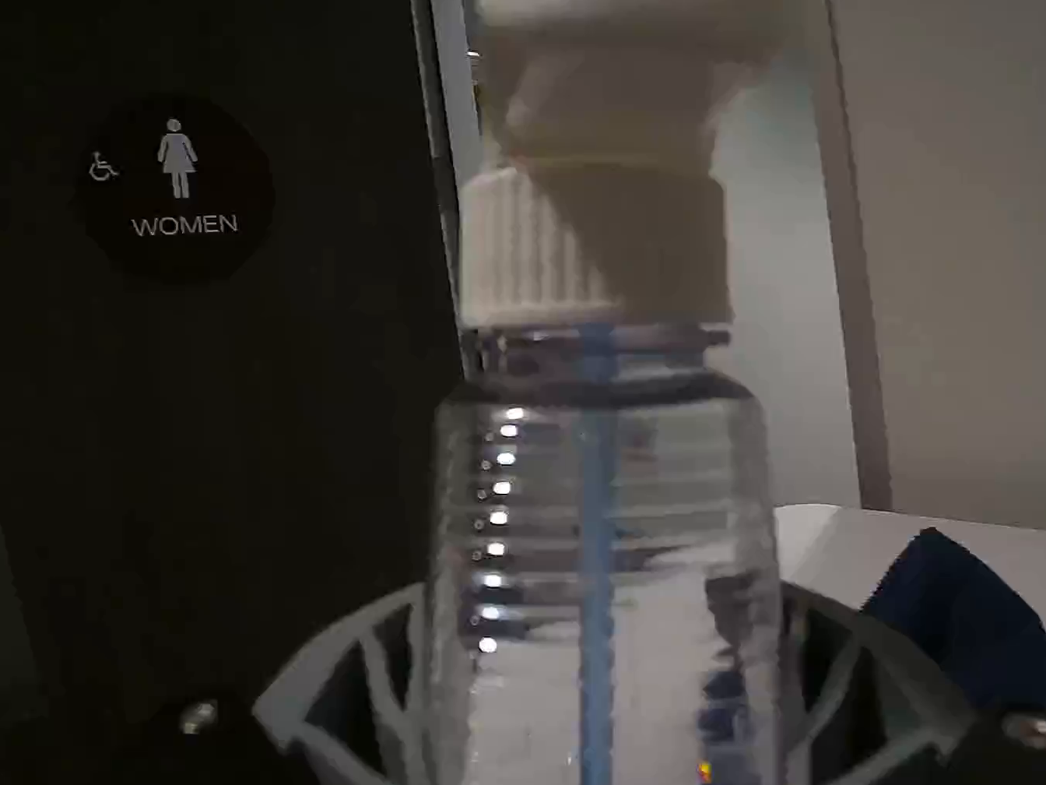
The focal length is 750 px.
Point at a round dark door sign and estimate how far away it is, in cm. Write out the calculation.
Position in the image: (174, 187)
Opposite edges: (80, 205), (270, 173)
Size in the image = √((270 - 80)² + (205 - 173)²) = 193 px
True size ≈ 29.2 cm
Depth = focal length · true size / size in the image = 750 · 29.2 / 193 = 113.5 cm
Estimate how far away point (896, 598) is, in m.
0.30
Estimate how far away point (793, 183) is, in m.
2.68
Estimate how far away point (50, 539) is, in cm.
100.5
